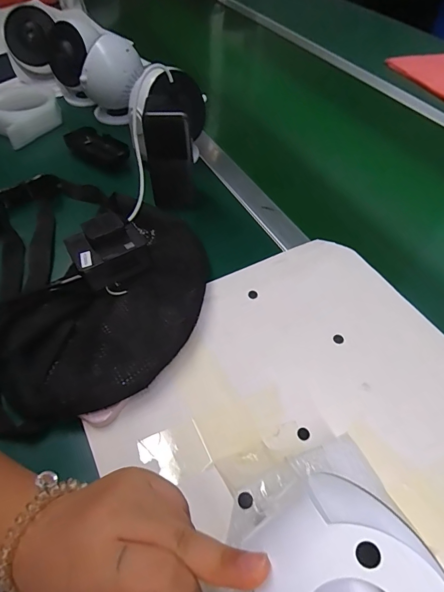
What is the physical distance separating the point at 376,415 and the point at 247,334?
14.0cm

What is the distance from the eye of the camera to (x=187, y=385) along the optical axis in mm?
353

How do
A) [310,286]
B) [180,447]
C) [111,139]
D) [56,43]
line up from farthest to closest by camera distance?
[56,43]
[111,139]
[310,286]
[180,447]

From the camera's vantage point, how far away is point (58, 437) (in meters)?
0.34

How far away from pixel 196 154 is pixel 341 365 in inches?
16.08

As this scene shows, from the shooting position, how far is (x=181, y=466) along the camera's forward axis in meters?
0.31

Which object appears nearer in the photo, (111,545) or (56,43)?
(111,545)

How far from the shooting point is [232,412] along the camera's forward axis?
33.7cm

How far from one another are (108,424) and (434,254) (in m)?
1.22

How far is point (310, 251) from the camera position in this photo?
1.539 feet

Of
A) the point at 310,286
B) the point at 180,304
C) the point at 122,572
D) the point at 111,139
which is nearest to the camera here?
the point at 122,572

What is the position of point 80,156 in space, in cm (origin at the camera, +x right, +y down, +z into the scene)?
(-22.7, -22.5, 61.2)

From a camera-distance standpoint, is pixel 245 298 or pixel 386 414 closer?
pixel 386 414

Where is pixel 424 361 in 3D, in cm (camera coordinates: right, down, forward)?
(19.5, 6.3, 36.8)

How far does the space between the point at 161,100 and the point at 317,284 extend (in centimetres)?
27.7

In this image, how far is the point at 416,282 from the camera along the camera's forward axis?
1.29 metres

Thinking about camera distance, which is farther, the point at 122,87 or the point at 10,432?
the point at 122,87

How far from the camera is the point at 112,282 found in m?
0.42

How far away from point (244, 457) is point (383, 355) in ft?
0.56

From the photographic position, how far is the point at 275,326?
405mm

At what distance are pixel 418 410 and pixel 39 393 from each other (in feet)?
1.12

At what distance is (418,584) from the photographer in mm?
155

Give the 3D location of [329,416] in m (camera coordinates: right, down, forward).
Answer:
(0.095, 0.107, 0.336)
